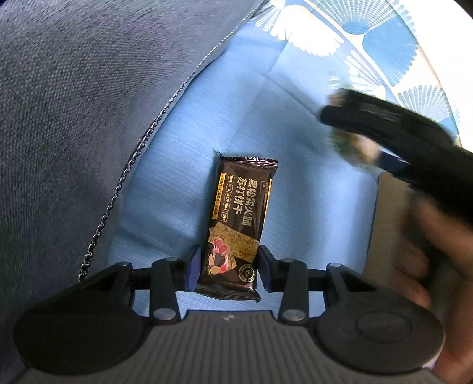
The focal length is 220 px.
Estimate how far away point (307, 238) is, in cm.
21.4
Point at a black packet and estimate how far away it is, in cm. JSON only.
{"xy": [245, 179], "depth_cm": 16.3}
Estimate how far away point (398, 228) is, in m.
0.22
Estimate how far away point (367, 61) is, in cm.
32.6
